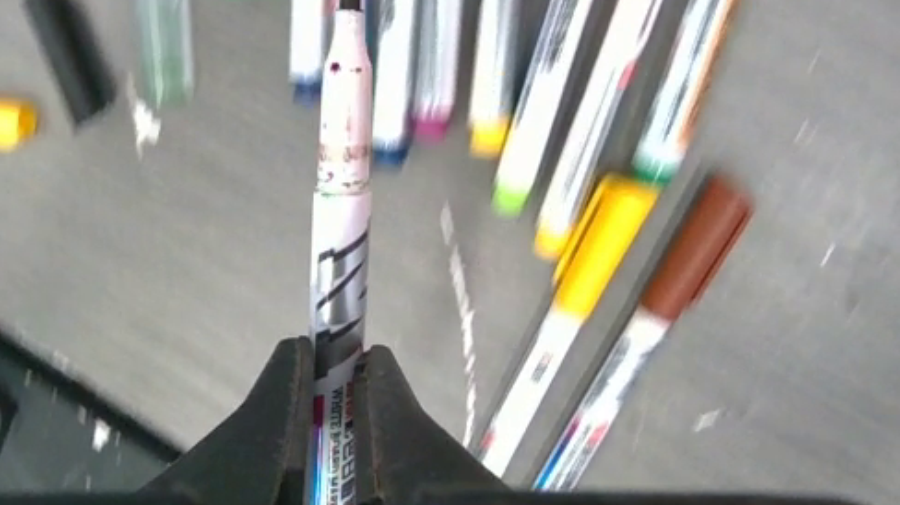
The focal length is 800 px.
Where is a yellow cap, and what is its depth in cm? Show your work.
Location: (620, 201)
Endpoints: (566, 309), (632, 182)
Apparent size = sqrt((632 - 566)^2 + (309 - 182)^2) = 143 px
Physical size: about 3.9 cm
Depth = focal length * physical size / apparent size = 800 * 3.9 / 143 = 21.8 cm
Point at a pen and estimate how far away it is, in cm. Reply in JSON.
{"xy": [723, 207], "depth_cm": 20.1}
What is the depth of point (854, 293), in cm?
20.9
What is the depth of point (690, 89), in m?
0.192
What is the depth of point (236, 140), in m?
0.240
